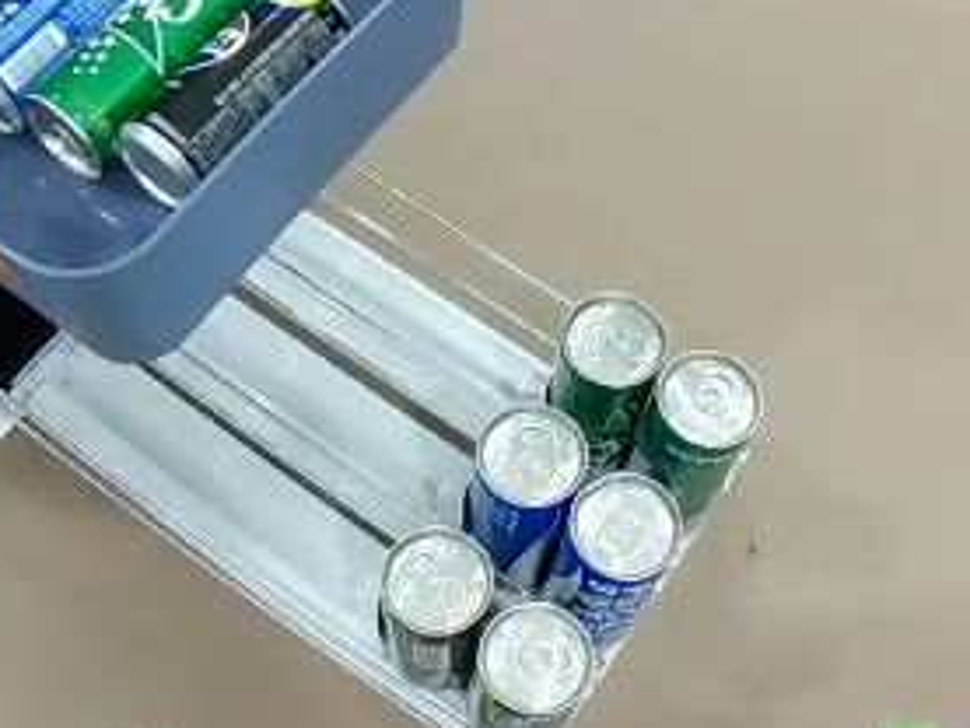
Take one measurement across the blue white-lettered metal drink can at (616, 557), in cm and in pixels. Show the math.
Actual size ≈ 4.7 cm
Edge pixels: (569, 526), (657, 585)
Apparent size = √((657 − 569)² + (585 − 526)²) = 106 px
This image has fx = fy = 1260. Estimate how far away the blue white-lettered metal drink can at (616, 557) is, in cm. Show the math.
Depth = focal length × actual size / apparent size = 1260 × 4.7 / 106 = 55.9 cm
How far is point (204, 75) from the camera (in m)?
0.546
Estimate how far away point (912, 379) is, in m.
0.780
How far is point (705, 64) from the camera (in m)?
0.878
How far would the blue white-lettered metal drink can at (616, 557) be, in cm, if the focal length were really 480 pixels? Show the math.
Depth = focal length × actual size / apparent size = 480 × 4.7 / 106 = 21.3 cm
